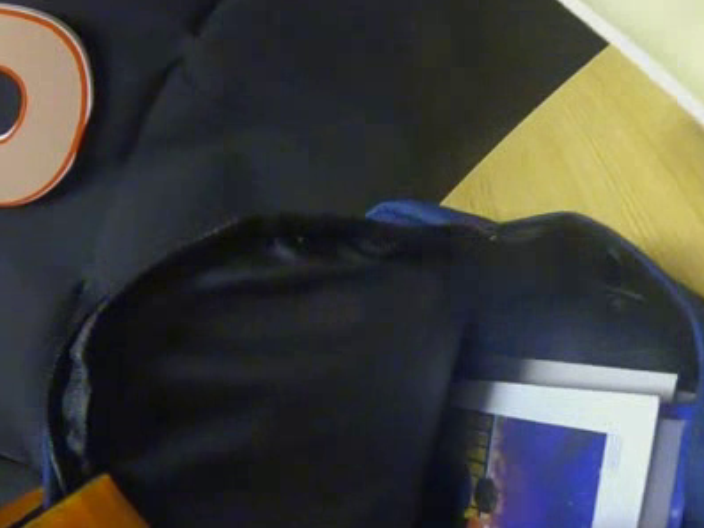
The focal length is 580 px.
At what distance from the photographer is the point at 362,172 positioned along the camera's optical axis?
500 mm

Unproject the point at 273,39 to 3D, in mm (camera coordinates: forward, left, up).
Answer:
(388, 72, 181)

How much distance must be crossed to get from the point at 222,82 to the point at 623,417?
374mm

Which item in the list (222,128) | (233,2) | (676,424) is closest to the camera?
(676,424)

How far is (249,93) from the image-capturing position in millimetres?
420

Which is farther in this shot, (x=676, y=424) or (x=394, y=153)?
(x=394, y=153)

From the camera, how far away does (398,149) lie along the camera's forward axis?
0.485 meters

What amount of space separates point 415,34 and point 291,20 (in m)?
0.093

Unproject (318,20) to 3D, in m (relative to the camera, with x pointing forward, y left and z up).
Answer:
(0.380, 0.041, 0.194)

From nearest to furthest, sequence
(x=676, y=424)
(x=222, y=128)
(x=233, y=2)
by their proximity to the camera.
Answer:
(x=676, y=424) → (x=233, y=2) → (x=222, y=128)

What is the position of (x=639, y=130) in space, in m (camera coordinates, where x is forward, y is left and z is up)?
(0.377, -0.201, 0.120)

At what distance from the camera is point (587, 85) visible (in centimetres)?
43.3

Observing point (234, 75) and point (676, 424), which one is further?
point (234, 75)

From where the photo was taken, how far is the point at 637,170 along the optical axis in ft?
1.198

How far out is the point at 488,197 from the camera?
19.36 inches

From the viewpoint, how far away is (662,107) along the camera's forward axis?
1.197ft

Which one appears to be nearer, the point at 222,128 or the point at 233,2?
the point at 233,2

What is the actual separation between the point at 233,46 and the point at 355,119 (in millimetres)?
125

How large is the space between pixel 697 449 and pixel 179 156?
433mm

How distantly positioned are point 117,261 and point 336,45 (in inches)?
11.74

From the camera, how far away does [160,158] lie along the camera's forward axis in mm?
455

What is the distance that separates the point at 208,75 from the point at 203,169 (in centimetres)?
9.5

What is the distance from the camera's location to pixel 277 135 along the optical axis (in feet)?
1.491
